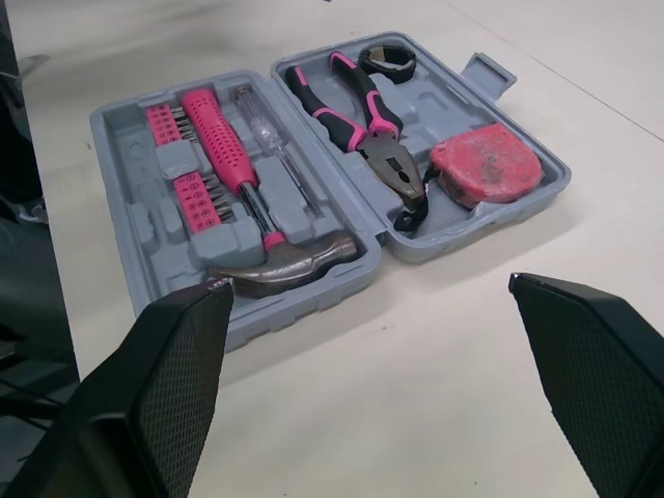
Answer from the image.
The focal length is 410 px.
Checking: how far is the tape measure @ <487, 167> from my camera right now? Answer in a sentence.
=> The tape measure @ <487, 167> has a depth from the camera of 24.2 centimeters.
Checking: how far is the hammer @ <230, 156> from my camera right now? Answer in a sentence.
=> The hammer @ <230, 156> has a depth from the camera of 25.2 centimeters.
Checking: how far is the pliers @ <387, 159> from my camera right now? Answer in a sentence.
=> The pliers @ <387, 159> has a depth from the camera of 25.5 centimeters.
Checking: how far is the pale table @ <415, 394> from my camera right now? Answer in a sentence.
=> The pale table @ <415, 394> has a depth from the camera of 18.1 centimeters.
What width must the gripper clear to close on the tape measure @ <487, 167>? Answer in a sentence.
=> The tape measure @ <487, 167> is approximately 5.9 centimeters in width.
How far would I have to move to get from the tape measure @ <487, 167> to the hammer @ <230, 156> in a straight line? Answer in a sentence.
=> The tape measure @ <487, 167> and the hammer @ <230, 156> are 15.5 centimeters apart.
